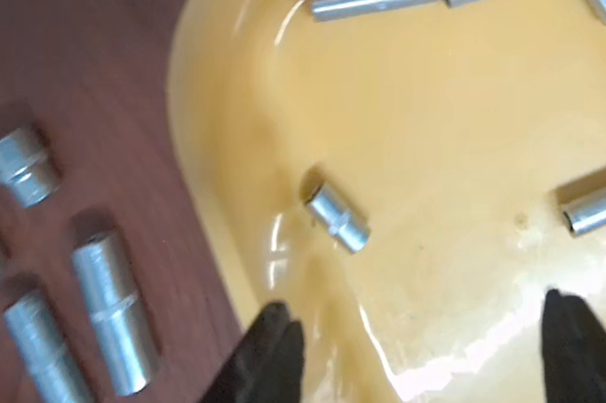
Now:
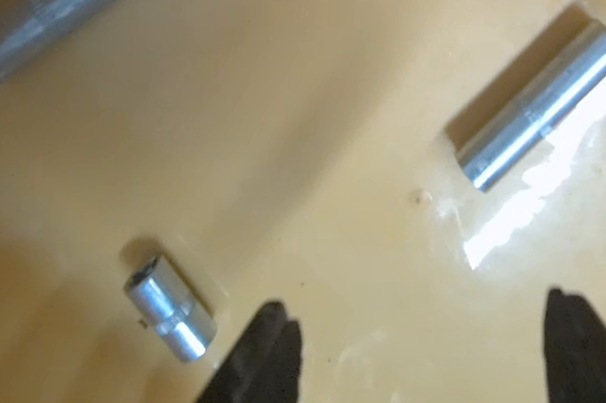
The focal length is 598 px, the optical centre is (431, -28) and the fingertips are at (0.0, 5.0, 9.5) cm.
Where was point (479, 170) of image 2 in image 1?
[578, 219]
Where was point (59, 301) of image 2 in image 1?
[281, 177]
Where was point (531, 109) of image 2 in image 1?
out of view
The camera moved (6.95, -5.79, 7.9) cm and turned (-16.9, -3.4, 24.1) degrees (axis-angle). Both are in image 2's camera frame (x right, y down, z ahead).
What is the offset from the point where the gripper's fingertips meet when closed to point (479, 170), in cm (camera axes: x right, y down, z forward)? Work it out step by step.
Same point in image 1: (578, 219)
Lens distortion: small
With the camera's turn undone = (578, 219) rotated by (16.9, 3.4, -24.1) degrees = (656, -46)
Shift in y = -46 − 170 = -216 px
Pixels from centre = -46 − (-28) = -18 px
Depth = (focal length × move down − pixels from centre × move ahead) / shift = (598 × (-5.79) − (-18) × 7.9) / (-216) = (-3462.42 − (-142.2)) / (-216) = -3320.22 / (-216) = 15.4 cm
Right of the camera ≈ 1.2 cm
Down from the camera ≈ 4.8 cm
Offset = (right, down, depth) − fingertips = (1.2, 4.8, 15.4) − (0.0, 5.0, 9.5) = (1.2, -0.2, 5.9) cm
Between the fingers? no
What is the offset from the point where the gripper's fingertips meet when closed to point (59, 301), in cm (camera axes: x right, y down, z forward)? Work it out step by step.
Same point in image 1: (281, 177)
Lens distortion: small
With the camera's turn undone = (281, 177) rotated by (16.9, 3.4, -24.1) degrees = (380, 29)
Shift in x = 380 − 59 = 321 px
Pixels from centre = 380 − 431 = -51 px
Depth = (focal length × move right − pixels from centre × move ahead) / shift = (598 × 6.95 − (-51) × 7.9) / 321 = (4156.1 − (-402.9)) / 321 = 4559 / 321 = 14.2 cm
Right of the camera ≈ -8.9 cm
Down from the camera ≈ 7.3 cm
Offset = (right, down, depth) − fingertips = (-8.9, 7.3, 14.2) − (0.0, 5.0, 9.5) = (-8.9, 2.3, 4.7) cm
Between the fingers? no
